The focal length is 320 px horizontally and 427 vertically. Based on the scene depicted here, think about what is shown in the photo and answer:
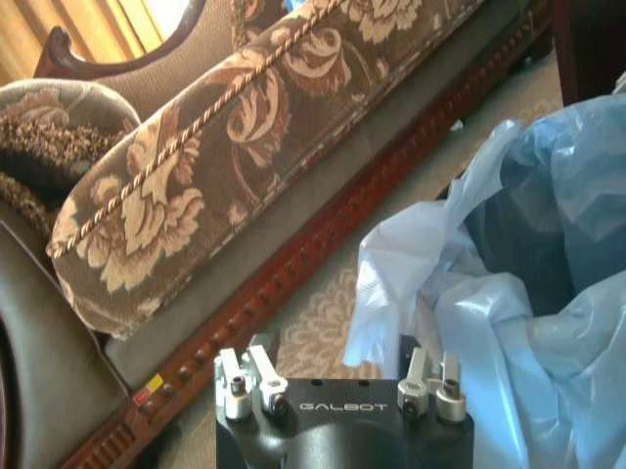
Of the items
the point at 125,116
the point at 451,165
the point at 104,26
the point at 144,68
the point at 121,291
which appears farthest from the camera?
the point at 104,26

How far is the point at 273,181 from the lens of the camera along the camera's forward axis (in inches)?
24.39

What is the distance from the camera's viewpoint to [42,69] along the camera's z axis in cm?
125.2

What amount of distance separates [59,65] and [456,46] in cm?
146.3

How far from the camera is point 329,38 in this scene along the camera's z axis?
2.159 feet

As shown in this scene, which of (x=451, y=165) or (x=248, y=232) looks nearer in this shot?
(x=248, y=232)

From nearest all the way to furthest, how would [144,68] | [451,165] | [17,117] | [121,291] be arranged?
[121,291], [17,117], [451,165], [144,68]

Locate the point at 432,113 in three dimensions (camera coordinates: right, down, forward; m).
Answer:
(0.325, -0.262, 0.897)

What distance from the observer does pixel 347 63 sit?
0.669m

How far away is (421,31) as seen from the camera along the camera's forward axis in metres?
0.738

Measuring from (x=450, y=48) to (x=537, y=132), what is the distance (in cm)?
72.7

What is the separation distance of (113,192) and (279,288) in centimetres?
35.2

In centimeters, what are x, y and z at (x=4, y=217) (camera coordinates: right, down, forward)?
(-51.6, -2.5, 52.2)

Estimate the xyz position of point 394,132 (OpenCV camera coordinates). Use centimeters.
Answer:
(20.5, -21.1, 84.9)

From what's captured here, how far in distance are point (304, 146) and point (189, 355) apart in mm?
398

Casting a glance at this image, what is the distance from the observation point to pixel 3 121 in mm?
569

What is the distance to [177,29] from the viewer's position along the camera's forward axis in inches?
56.53

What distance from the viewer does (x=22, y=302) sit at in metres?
0.526

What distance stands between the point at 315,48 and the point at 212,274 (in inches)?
16.06

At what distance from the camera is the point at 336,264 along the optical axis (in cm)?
90.2

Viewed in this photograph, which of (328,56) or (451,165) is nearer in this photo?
(328,56)

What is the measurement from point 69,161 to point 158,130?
193 millimetres

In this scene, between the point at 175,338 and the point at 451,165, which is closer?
the point at 175,338
